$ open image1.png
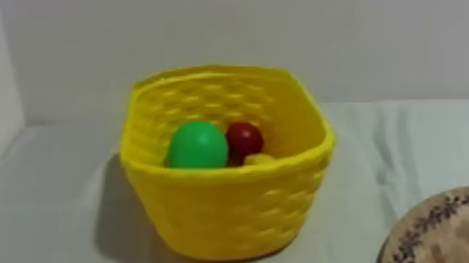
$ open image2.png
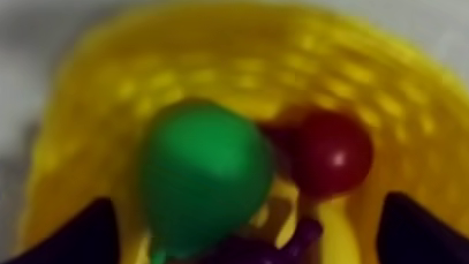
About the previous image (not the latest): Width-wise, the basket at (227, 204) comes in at 182 mm.
